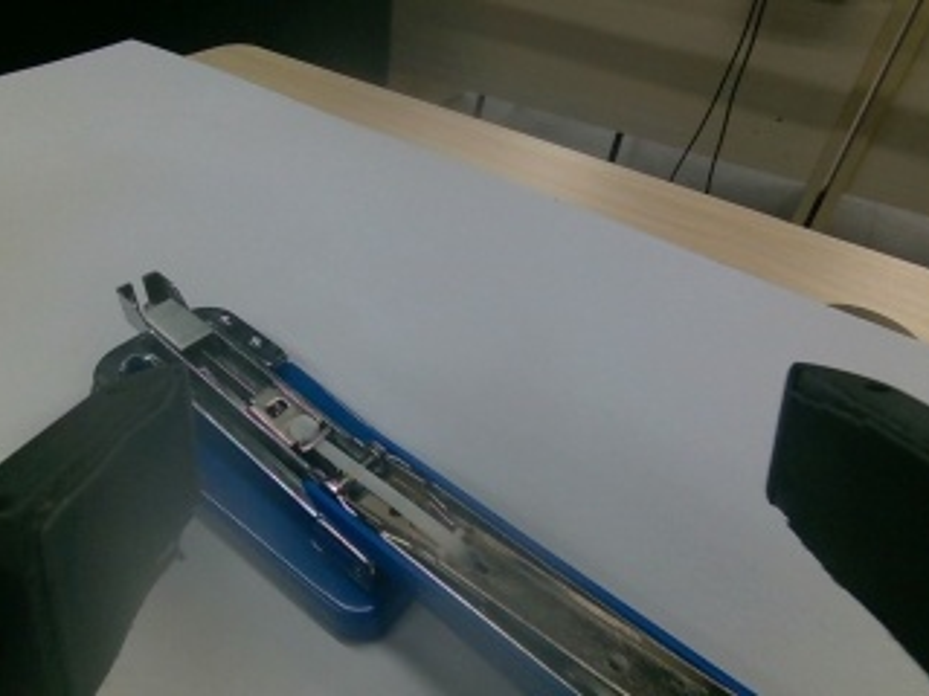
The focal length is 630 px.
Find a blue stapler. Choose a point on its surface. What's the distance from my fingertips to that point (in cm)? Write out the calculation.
Where the fingertips would meet: at (475, 383), depth ≈ 11.2 cm
Blue stapler: at (373, 540), depth ≈ 14.8 cm
Ahead = object depth - fingertip depth = 14.8 - 11.2 = 3.6 cm
Right of the fingertips ≈ -2.1 cm
Down from the fingertips ≈ 3.9 cm
Straight-line distance = √(ahead² + right² + down²) = √(3.6² + (-2.1)² + 3.9²) = 5.7 cm
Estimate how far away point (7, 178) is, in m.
0.34
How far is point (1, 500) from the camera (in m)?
0.06
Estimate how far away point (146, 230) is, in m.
0.30
